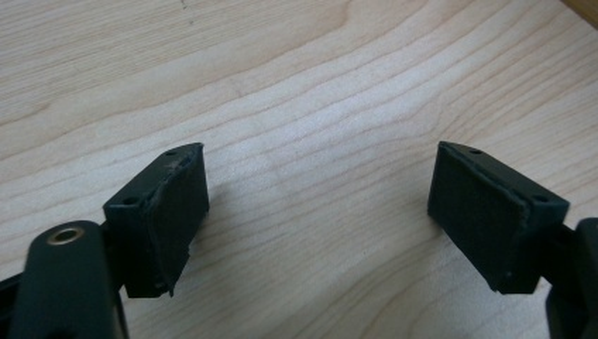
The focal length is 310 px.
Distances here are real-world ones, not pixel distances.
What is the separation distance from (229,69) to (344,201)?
7.1 centimetres

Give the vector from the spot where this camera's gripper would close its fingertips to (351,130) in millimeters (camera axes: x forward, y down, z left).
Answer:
(3, -17, -10)

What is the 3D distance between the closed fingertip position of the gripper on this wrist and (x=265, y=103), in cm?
3.6

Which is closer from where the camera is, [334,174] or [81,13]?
[334,174]

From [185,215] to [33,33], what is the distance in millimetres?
124

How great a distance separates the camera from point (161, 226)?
0.066 meters

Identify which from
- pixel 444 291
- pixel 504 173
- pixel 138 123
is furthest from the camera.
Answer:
pixel 138 123

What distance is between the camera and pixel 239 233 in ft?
0.323

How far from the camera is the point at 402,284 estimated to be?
0.304 feet

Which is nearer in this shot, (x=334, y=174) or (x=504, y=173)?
(x=504, y=173)

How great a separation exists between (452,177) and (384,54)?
2.72 inches

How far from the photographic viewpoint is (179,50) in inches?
5.07

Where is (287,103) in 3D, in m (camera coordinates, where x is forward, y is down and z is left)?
(0.119, -0.026, 0.005)

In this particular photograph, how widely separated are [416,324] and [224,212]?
0.067 m

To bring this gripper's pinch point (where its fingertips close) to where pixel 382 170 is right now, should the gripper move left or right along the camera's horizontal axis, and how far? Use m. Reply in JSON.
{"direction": "right", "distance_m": 0.020}

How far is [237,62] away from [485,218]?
0.105 m

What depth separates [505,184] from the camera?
0.067 m

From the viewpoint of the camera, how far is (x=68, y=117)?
0.115 m

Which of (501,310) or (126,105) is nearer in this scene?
(501,310)

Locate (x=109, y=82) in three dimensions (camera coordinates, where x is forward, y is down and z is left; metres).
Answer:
(0.122, -0.035, 0.076)

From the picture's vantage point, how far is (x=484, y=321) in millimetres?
89

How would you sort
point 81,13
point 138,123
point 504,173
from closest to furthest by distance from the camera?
point 504,173 < point 138,123 < point 81,13

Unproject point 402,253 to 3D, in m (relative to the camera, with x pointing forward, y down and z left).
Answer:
(0.096, 0.026, -0.033)

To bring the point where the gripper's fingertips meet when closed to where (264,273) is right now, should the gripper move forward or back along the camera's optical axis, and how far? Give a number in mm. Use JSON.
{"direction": "back", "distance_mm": 18}

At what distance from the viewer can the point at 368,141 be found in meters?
0.112

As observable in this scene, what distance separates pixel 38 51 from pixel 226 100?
0.084 metres

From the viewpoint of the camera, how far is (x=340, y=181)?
106mm
